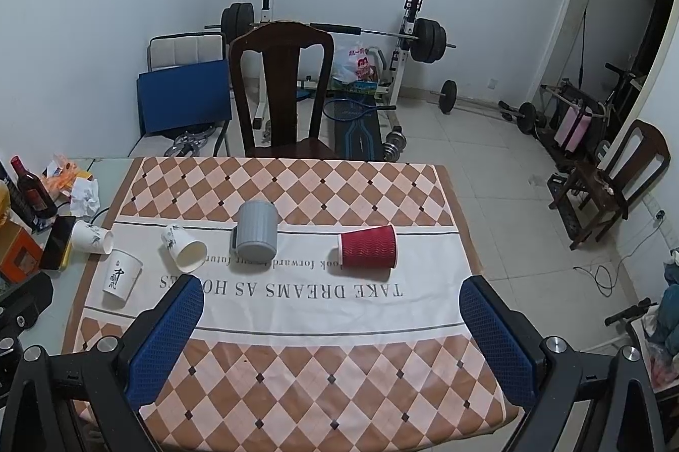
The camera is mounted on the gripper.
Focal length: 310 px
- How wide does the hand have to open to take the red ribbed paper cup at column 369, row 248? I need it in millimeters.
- 112 mm
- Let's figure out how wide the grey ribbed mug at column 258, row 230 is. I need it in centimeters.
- 8.6 cm
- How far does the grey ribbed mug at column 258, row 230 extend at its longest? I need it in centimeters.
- 13.3 cm
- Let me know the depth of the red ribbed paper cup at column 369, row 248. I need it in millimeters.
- 599 mm
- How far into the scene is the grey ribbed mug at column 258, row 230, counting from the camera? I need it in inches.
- 23.2 in
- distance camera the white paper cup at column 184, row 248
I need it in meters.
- 0.548 m
